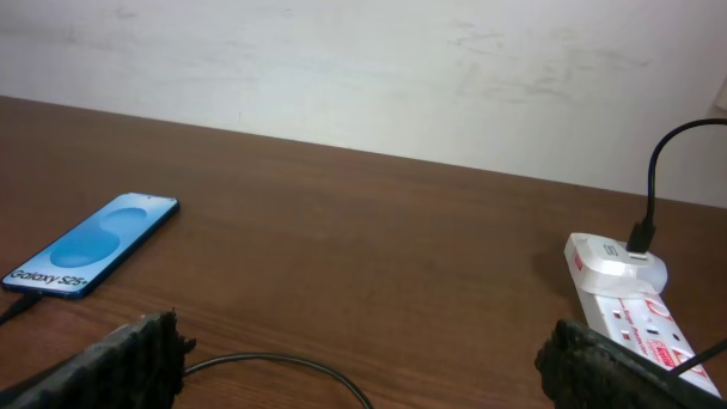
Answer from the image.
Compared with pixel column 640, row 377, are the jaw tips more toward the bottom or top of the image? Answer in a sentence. The jaw tips are nearer the top of the image than pixel column 640, row 377.
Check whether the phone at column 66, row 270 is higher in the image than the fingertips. Yes.
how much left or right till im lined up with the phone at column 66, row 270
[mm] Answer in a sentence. To line the gripper up with the phone, it needs to move 264mm to the left.
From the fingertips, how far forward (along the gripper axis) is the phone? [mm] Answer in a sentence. The approach-axis offset between the TCP and the phone is 203mm.
